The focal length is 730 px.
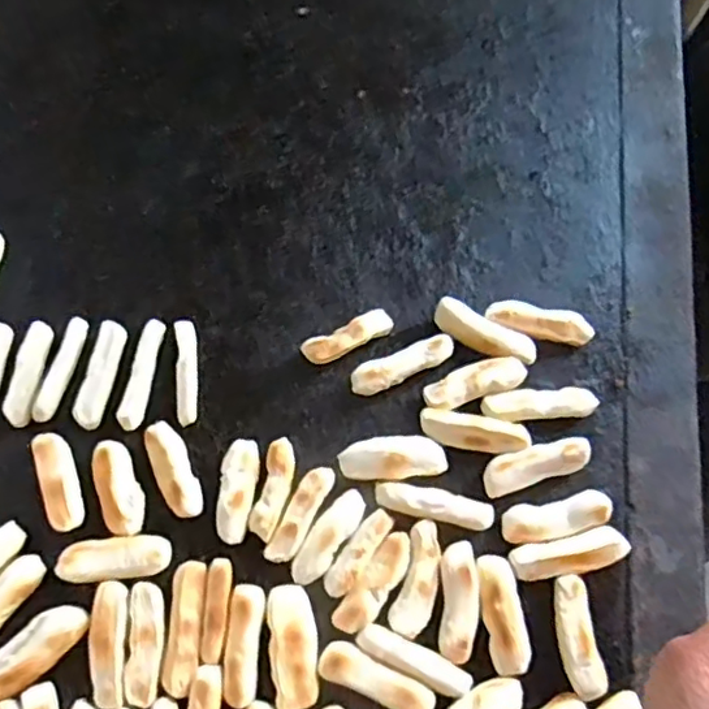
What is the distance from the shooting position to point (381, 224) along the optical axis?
1.725 feet

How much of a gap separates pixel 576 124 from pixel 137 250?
338 millimetres

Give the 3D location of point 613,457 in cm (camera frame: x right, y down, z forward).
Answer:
(17.1, 6.8, 48.5)

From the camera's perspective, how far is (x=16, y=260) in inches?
20.16

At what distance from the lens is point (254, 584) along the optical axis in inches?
17.59

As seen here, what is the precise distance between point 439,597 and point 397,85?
0.37 meters

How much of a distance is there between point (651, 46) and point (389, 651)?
489mm

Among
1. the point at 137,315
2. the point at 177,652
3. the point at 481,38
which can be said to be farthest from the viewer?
the point at 481,38

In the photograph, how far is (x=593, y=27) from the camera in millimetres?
579

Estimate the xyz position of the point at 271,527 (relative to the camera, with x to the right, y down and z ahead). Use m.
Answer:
(-0.052, 0.108, 0.454)

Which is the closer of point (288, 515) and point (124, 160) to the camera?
point (288, 515)

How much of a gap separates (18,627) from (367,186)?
14.56 inches

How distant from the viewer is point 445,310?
0.49m

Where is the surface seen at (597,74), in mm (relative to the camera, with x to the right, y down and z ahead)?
(187, -215, 568)

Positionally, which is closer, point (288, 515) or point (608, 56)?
point (288, 515)

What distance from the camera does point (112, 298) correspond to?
50.0cm

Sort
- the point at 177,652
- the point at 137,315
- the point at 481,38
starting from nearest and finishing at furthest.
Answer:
the point at 177,652
the point at 137,315
the point at 481,38

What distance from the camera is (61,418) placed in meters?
0.48

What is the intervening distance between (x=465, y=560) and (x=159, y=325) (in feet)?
0.82

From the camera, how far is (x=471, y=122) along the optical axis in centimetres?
54.6

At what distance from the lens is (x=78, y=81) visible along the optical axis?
553 millimetres

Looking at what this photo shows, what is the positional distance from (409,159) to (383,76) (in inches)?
2.95
